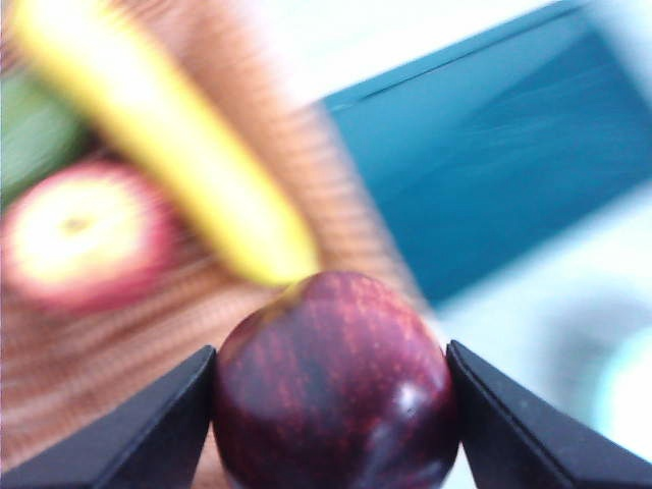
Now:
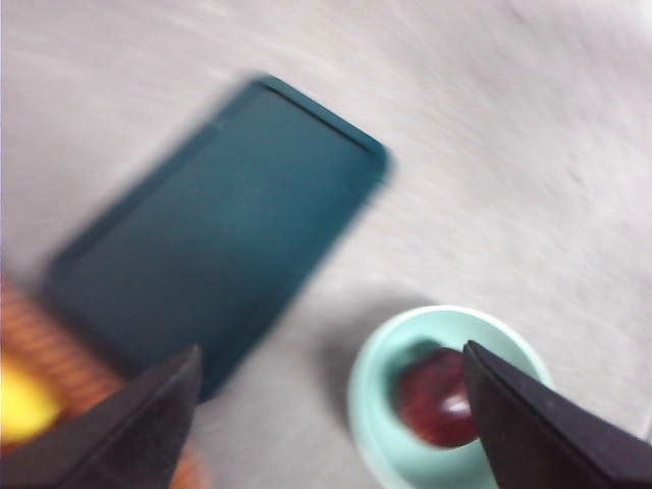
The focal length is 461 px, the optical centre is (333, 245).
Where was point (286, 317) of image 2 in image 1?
[507, 271]
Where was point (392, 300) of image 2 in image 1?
[619, 299]
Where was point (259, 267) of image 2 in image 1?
[494, 207]
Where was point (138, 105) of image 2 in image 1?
out of view
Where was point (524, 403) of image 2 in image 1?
on the gripper
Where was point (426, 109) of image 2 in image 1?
out of view
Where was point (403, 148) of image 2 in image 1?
out of view
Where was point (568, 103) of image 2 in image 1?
out of view
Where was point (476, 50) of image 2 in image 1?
out of view
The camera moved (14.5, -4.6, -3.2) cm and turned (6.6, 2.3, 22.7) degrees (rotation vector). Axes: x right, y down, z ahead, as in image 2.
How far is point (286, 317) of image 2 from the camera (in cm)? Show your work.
Same point in image 1: (507, 271)
Lens distortion: small
Corrected for the turn = (507, 271) rotated by (-6.6, -2.3, -22.7) degrees = (494, 257)
Shift in x = 494 - 286 = 208 px
Pixels from centre = 494 - 333 = 161 px
Depth = (focal length × move right - pixels from centre × move ahead) / shift = (461 × 14.5 - 161 × (-3.2)) / 208 = (6684.5 - (-515.2)) / 208 = 7199.7 / 208 = 34.6 cm
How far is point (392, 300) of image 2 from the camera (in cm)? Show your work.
Same point in image 1: (619, 299)
Lens distortion: small
Corrected for the turn = (619, 299) rotated by (-6.6, -2.3, -22.7) degrees = (605, 240)
Shift in x = 605 - 392 = 213 px
Pixels from centre = 605 - 333 = 272 px
Depth = (focal length × move right - pixels from centre × move ahead) / shift = (461 × 14.5 - 272 × (-3.2)) / 213 = (6684.5 - (-870.4)) / 213 = 7554.9 / 213 = 35.5 cm
